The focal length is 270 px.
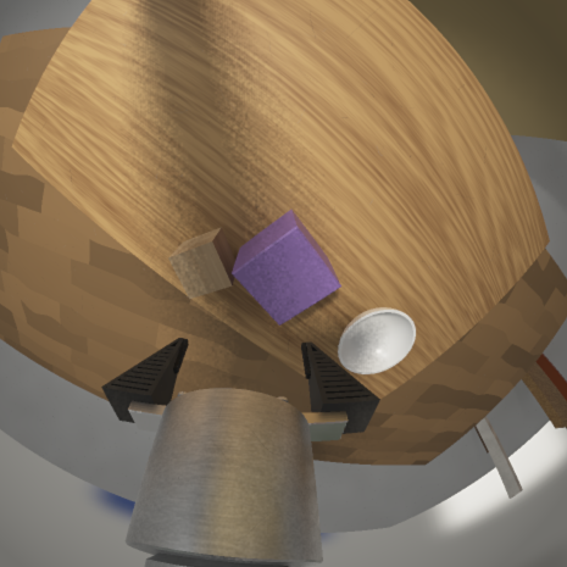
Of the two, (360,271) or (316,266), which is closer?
(316,266)

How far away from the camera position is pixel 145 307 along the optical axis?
10.94 inches

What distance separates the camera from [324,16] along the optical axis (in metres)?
0.150

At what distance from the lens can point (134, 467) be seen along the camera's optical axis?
6.261 feet

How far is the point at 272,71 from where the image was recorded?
0.176 metres

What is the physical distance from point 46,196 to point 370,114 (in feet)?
1.122

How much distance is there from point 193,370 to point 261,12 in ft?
1.299

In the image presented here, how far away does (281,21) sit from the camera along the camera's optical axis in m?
0.153

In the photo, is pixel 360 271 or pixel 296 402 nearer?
pixel 360 271

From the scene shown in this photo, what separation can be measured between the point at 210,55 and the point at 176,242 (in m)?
0.176

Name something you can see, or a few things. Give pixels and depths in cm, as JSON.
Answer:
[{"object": "bowl", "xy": [376, 340], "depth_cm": 30.0}, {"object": "cube", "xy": [204, 263], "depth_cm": 21.0}, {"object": "block", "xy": [285, 268], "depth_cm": 19.4}]

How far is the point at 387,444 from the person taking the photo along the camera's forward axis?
1.426 ft

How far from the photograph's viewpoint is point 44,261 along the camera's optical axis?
0.245m

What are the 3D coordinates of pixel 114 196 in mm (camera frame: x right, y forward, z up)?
(-162, 217, 84)

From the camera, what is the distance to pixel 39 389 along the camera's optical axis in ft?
4.629

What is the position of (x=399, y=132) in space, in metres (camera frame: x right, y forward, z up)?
(0.105, 0.201, 0.133)

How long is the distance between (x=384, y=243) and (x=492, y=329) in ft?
0.797
